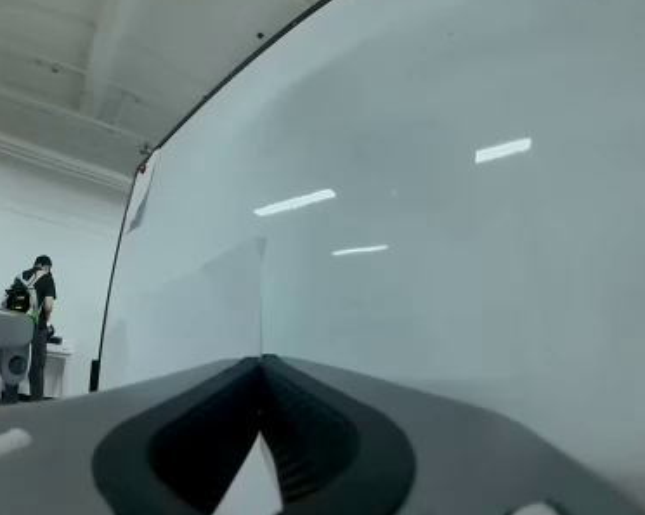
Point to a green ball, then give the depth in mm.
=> This photo doesn't show any green ball.
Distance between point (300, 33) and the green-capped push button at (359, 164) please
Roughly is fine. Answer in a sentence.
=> There isn't a green-capped push button in this view.
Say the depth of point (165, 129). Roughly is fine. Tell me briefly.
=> About 2808 mm.
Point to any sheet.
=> (200, 312)
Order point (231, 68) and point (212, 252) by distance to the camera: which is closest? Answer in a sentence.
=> Pretty sure it's point (212, 252).
